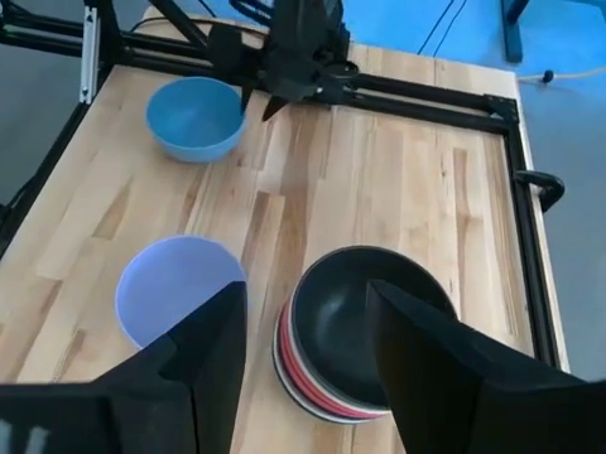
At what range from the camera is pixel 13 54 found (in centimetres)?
191.9

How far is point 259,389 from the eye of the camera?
1.590ft

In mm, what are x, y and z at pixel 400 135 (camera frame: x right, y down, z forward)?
(171, -162, 737)

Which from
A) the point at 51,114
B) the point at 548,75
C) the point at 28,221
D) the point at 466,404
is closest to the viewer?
the point at 466,404

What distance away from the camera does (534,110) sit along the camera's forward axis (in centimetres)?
225.9

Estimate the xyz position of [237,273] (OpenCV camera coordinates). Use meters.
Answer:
(-0.079, 0.056, 0.490)

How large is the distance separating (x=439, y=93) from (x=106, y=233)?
25.04 inches

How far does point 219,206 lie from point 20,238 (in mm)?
279

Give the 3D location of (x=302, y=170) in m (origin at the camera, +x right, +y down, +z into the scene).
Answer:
(-0.002, -0.091, 0.667)

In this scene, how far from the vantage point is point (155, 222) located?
1.902 feet

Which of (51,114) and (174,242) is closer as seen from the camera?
(174,242)

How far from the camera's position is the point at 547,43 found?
263.2 cm

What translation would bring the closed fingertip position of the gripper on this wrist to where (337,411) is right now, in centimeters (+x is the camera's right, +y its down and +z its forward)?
(2.9, 15.1, 26.6)

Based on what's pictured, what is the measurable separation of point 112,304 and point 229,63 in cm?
33.8

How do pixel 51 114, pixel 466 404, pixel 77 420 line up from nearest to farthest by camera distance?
pixel 77 420 < pixel 466 404 < pixel 51 114

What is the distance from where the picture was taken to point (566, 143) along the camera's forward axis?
84.65 inches

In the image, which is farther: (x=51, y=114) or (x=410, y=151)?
(x=51, y=114)

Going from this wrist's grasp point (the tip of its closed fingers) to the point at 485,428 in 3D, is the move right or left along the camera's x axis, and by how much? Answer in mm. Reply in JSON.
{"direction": "right", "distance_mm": 23}

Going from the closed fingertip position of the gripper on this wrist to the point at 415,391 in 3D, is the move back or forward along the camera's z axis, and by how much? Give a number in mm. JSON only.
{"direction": "back", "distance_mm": 31}

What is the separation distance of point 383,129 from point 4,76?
6.538 feet

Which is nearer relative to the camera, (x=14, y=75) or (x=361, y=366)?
(x=361, y=366)

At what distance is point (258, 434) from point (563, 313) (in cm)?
157.6

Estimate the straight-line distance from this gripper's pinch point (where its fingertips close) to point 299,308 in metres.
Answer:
0.301

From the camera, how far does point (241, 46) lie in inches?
19.58

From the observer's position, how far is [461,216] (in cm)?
66.1

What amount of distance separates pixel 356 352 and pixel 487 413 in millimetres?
381

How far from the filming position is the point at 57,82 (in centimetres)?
185.9
